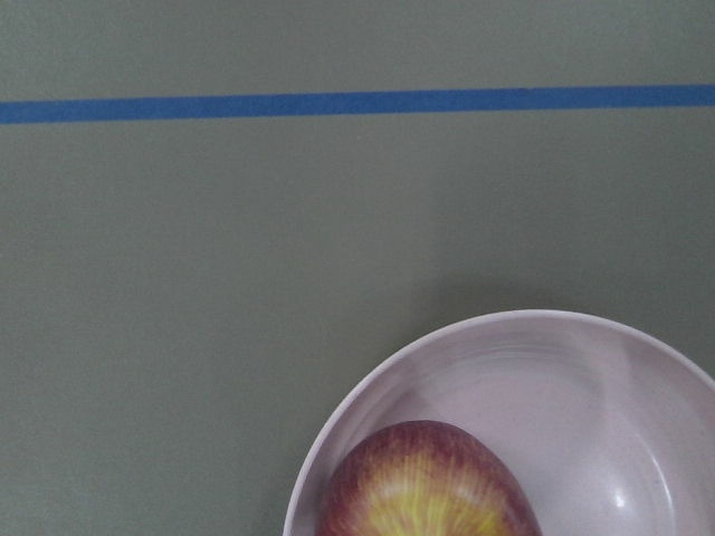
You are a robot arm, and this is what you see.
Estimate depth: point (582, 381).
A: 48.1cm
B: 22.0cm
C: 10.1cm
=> B: 22.0cm
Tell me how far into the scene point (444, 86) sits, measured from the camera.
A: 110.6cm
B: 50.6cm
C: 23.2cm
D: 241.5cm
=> C: 23.2cm
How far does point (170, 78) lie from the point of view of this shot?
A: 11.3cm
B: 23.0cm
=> B: 23.0cm
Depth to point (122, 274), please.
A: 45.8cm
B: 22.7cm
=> B: 22.7cm
